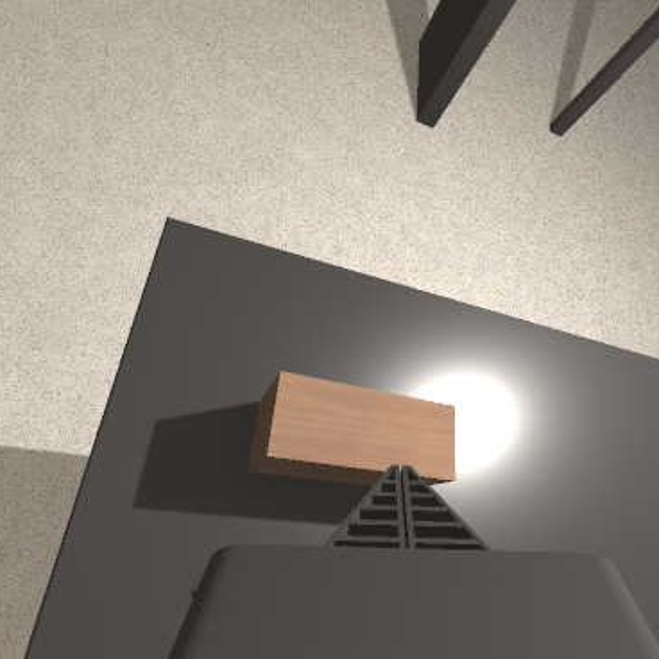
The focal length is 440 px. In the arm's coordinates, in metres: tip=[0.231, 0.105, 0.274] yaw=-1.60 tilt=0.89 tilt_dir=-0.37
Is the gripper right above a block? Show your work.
Block: pixel (350, 432)
Where the gripper would land if lowered vertically: (293, 501)
Offset right in the picture ~ 0.015 m
Offset up in the picture ~ 0.037 m
Picture right, in the arm's axes = (cos(yaw), sin(yaw)) = (cos(-1.60), sin(-1.60)) = (-0.029, -1.000)
Picture up, in the arm's axes = (-sin(yaw), cos(yaw)) = (1.000, -0.029)
Move = offset right * picture right + offset up * picture up = 0.015 * (-0.029, -1.000) + 0.037 * (1.000, -0.029) = (0.037, -0.016) m
Target = tip + move = (0.231, 0.105) + (0.037, -0.016) = (0.268, 0.089) m
Distance to move = sqrt(0.037**2 + (-0.016)**2) = 0.040 m
Lined up (within 0.02 m)? 0.040 >= 0.02, so no
